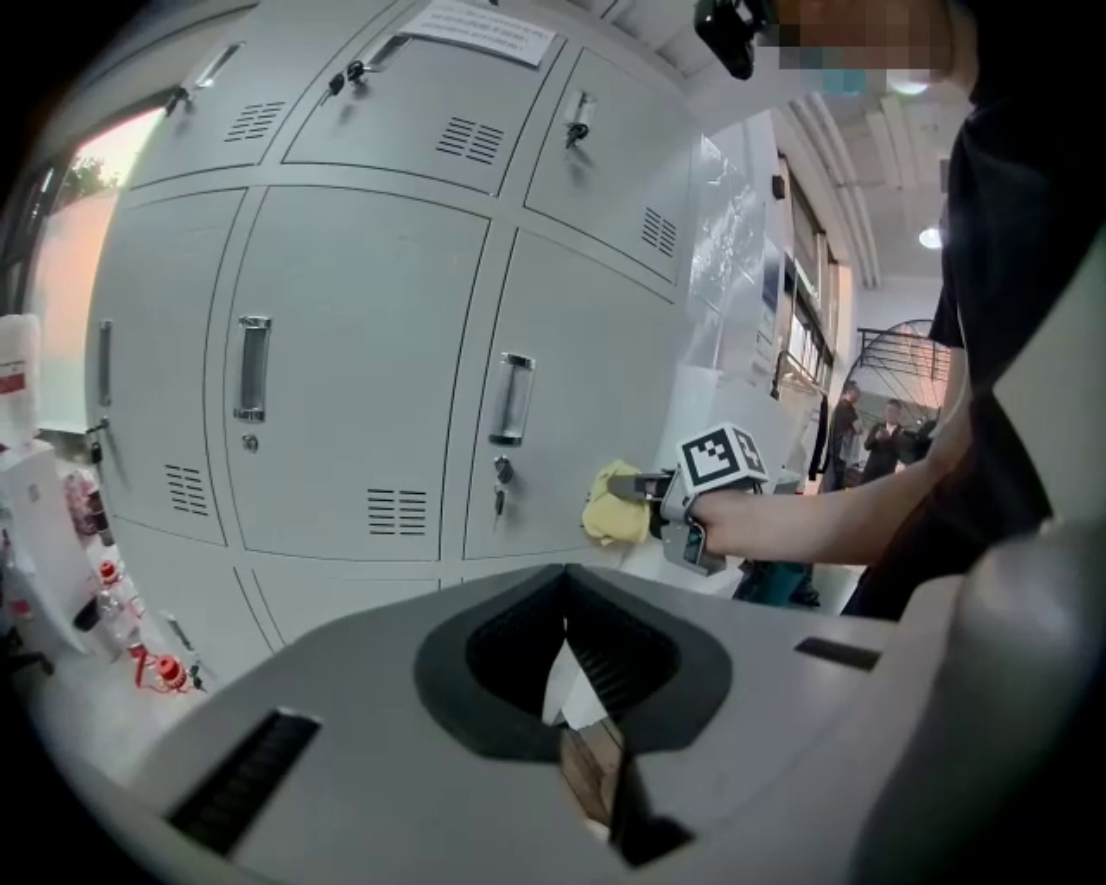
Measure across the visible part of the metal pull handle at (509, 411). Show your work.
Actual span ≈ 10.4 cm
Opposite edges: (504, 444), (518, 357)
Apparent span = √((518 − 504)² + (444 − 357)²) = 88 px
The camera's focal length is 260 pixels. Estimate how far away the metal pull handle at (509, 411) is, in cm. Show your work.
Distance from the camera = focal length × actual span / apparent span = 260 × 10.4 / 88 = 30.7 cm
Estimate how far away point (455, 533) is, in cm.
31.1
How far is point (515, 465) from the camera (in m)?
0.324
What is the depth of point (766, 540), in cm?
21.1
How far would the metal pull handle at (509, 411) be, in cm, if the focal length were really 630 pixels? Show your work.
Distance from the camera = focal length × actual span / apparent span = 630 × 10.4 / 88 = 74.5 cm
